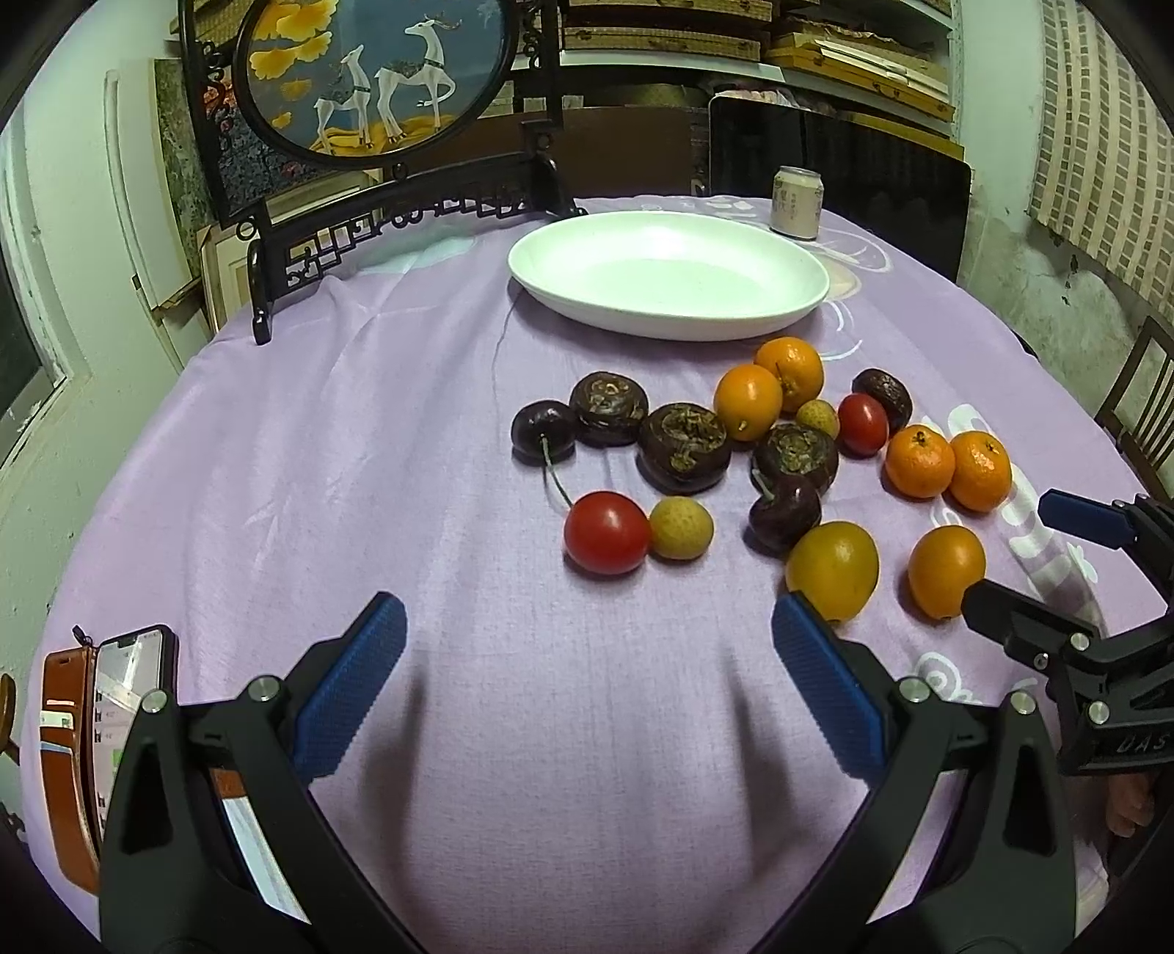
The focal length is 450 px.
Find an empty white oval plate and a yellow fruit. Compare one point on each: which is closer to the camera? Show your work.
Empty white oval plate: at (668, 271), depth ≈ 36.4 cm
Yellow fruit: at (680, 526), depth ≈ 16.3 cm
Depths: 16.3 < 36.4
Closer to the camera: yellow fruit
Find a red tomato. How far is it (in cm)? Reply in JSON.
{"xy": [605, 530], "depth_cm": 15.5}
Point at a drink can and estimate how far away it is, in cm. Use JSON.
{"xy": [797, 200], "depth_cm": 43.6}
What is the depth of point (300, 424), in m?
0.244
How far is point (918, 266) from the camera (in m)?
0.412
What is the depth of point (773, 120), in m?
1.877
